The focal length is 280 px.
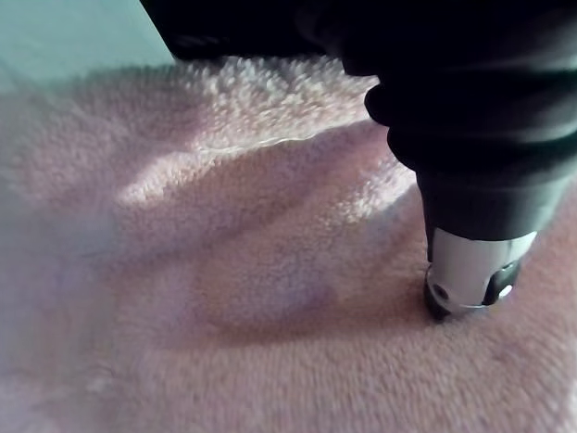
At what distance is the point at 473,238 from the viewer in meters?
0.076

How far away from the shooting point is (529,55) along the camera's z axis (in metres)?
0.048

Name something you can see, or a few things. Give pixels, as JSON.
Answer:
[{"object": "towel", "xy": [225, 272]}]

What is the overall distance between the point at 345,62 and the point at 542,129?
0.141 ft

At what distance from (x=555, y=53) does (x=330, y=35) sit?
0.045m

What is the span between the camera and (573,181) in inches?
4.21

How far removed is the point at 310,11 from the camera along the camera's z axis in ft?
0.213

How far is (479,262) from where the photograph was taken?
0.257ft

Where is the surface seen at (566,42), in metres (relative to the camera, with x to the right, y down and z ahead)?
(0.046, -0.029, 0.045)

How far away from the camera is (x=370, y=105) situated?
0.079 metres

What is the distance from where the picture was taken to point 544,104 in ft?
0.160

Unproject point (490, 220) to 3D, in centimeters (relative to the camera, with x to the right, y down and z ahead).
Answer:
(5.1, 0.1, 7.0)

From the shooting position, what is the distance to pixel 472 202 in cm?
6.8

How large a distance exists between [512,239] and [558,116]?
0.039 metres
